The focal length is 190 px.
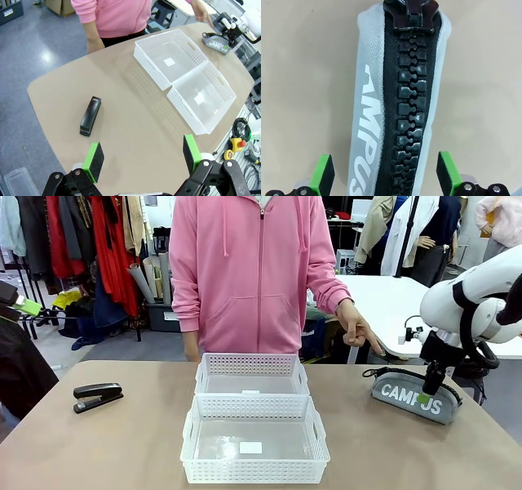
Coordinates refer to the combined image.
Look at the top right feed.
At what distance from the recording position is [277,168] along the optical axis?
0.659 ft

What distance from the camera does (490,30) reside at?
179mm

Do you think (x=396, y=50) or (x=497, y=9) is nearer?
(x=396, y=50)

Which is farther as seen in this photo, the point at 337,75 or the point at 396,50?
the point at 337,75

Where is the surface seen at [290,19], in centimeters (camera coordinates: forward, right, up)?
(17.1, -10.3, 8.2)

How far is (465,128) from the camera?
197mm

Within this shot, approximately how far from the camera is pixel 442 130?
0.645ft

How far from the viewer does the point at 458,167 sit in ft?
0.68

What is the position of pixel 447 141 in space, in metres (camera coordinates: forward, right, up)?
(0.199, 0.060, -0.046)

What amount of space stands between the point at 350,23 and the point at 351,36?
13mm

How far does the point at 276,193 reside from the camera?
0.271 ft

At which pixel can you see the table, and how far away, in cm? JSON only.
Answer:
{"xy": [269, 50], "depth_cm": 17.6}

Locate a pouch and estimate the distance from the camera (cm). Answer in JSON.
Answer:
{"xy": [365, 131], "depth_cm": 16.5}

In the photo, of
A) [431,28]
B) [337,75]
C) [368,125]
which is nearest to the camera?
[431,28]

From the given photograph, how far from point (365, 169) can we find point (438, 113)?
9.0 cm

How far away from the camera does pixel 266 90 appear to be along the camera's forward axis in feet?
0.60

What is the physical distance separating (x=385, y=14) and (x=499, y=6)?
5.93 inches

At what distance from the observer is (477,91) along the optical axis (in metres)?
0.19

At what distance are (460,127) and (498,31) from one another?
111mm
